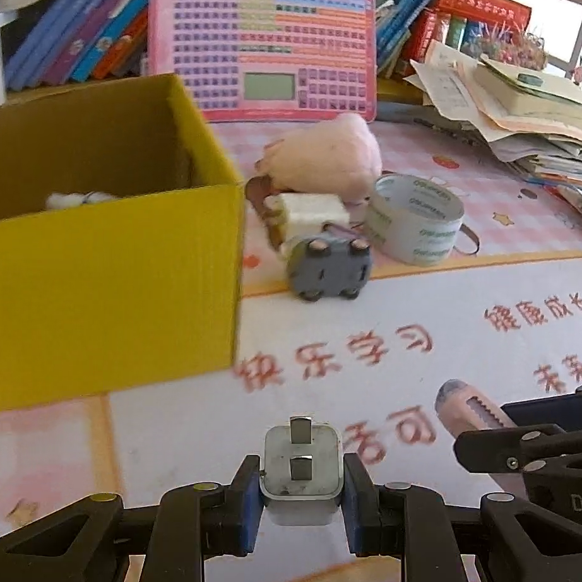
> Taking x as the pixel column, increasing rightward, which object would argmax over x return: the tape roll @ (415, 219) or the pink plush @ (323, 156)?
A: the tape roll
B: the pink plush
A
> If the tape roll @ (415, 219) were in the middle of the frame, which direction, left or right, would the camera turn to put the white charger block @ (308, 216) there instead?
A: right
B: left
B
> Someone mistakenly called the smaller of these two the bigger one. Which did they call bigger, the tape roll @ (415, 219) or the pink keyboard toy @ (260, 62)?
A: the pink keyboard toy
B: the tape roll
B
